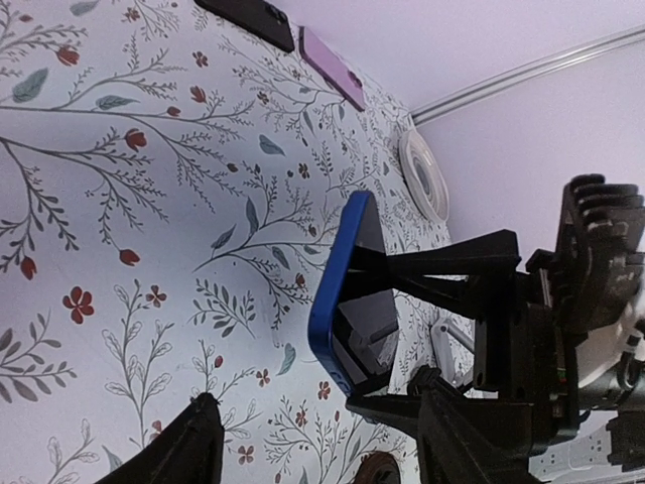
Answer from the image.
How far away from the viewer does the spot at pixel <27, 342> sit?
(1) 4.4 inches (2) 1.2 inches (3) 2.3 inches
(1)
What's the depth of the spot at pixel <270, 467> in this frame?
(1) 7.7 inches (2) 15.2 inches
(1)
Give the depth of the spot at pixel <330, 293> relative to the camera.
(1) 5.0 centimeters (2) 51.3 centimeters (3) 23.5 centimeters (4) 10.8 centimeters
(4)
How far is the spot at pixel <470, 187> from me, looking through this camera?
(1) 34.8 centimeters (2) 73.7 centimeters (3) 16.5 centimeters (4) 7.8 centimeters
(2)
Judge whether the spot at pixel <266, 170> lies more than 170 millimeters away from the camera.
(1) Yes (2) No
(1)
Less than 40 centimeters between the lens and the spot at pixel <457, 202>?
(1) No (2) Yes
(1)
